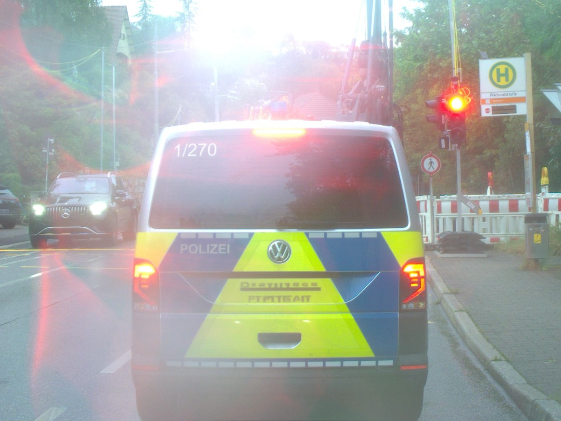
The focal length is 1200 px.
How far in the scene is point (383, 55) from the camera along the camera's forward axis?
2243 inches

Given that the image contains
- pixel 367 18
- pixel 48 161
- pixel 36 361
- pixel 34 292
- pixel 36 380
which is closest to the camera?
pixel 36 380

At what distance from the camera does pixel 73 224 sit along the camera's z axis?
1099 inches

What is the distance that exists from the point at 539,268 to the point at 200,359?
12.7m

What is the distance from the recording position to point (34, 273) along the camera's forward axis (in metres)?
19.8

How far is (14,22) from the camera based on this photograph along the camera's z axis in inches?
1916

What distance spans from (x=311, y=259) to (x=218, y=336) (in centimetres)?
71

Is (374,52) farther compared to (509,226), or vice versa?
(374,52)

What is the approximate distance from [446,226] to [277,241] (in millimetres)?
17543

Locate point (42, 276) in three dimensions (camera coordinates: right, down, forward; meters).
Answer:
(-3.79, 1.04, 19.16)

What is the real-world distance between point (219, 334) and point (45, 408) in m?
1.96

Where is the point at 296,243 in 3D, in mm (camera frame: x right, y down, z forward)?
(90, 188, 6972)

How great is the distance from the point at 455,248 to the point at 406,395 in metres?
15.4

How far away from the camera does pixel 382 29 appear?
57971mm

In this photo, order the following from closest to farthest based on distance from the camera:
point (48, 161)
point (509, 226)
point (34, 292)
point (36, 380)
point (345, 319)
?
point (345, 319)
point (36, 380)
point (34, 292)
point (509, 226)
point (48, 161)

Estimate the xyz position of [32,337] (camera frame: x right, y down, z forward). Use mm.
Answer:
(-2532, 1285, 12264)

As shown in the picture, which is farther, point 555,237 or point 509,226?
point 509,226

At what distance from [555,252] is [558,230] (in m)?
4.20

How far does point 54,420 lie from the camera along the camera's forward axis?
26.1 ft

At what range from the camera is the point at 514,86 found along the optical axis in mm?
19052

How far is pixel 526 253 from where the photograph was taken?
75.0ft

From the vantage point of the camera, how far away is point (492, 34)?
32.6 meters

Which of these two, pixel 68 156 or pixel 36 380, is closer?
pixel 36 380
